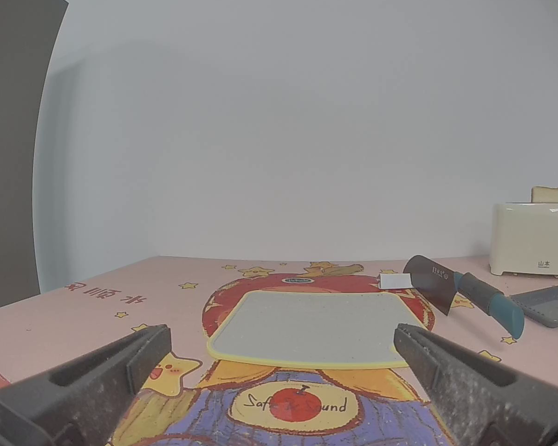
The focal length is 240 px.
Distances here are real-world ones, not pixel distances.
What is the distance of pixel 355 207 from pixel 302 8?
2.145 ft

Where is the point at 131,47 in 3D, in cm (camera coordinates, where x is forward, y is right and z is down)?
(66.1, -54.4, -64.1)

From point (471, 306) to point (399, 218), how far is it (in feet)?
1.141

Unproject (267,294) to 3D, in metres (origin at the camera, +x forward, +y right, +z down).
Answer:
(0.402, -0.019, 0.122)

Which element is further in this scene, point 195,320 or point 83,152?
point 83,152

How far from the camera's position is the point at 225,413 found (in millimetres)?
152

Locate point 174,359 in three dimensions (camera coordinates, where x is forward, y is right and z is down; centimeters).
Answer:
(21.5, -10.5, 14.1)

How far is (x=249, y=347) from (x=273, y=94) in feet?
2.072

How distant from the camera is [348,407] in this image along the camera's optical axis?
0.157 metres

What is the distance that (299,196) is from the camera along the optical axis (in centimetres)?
64.1

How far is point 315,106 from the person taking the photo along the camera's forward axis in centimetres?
62.1

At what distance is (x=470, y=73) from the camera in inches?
22.16

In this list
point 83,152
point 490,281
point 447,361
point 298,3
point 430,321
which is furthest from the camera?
point 83,152

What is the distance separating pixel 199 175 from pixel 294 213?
29.1 centimetres

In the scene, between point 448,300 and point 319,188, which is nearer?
point 448,300

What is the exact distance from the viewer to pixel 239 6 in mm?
612

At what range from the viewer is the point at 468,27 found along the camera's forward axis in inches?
21.37

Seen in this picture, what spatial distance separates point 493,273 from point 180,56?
1.052 m

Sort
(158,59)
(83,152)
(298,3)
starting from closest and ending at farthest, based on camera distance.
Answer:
(298,3) < (158,59) < (83,152)

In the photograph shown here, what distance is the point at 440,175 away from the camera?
59.9 cm

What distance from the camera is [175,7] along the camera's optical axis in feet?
2.084

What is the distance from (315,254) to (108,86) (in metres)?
0.922

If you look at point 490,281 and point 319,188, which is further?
point 319,188
